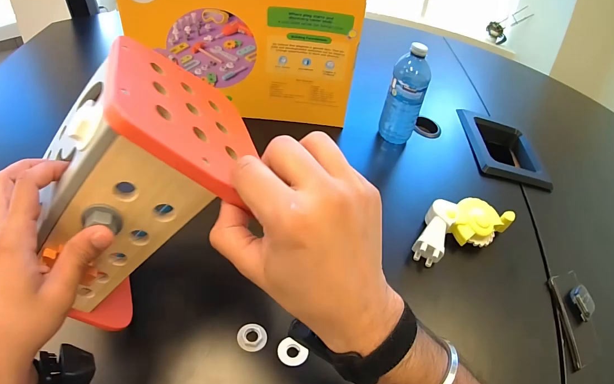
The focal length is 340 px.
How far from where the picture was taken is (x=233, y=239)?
0.730ft

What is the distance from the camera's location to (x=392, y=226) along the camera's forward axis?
20.08 inches

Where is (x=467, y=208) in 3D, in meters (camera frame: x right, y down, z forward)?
(0.248, 0.022, 0.484)

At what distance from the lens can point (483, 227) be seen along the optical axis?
46.4 centimetres

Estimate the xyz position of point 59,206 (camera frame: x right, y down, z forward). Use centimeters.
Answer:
(-17.8, 0.9, 20.1)

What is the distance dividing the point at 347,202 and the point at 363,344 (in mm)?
93

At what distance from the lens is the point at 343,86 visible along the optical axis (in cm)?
55.6

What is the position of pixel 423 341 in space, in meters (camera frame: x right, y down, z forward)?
(0.087, 0.104, 0.220)

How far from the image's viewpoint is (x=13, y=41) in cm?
169.5

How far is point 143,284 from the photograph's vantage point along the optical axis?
395mm

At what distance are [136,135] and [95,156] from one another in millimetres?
35

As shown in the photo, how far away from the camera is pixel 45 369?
0.184m

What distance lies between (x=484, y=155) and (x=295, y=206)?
58.5cm

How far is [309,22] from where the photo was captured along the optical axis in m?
0.473

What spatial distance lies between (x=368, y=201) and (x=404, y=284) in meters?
0.272

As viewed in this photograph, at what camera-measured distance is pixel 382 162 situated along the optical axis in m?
0.607
